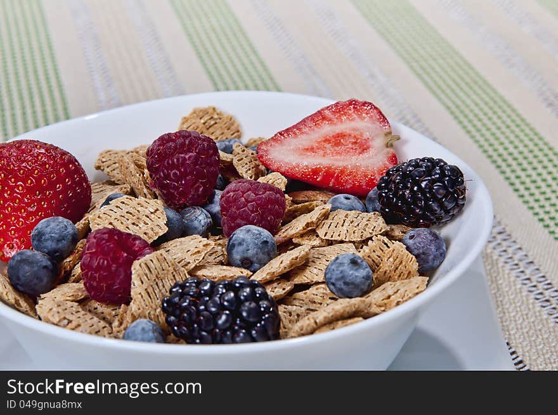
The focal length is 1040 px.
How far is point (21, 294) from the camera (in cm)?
28.5
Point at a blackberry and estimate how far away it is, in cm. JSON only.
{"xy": [220, 311], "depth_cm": 25.6}
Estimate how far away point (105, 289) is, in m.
0.274
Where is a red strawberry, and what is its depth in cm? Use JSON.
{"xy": [335, 147], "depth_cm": 34.1}
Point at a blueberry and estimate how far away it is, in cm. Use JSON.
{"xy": [32, 272], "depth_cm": 28.4}
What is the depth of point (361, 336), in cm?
25.7
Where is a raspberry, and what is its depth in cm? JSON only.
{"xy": [111, 264], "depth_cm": 27.3}
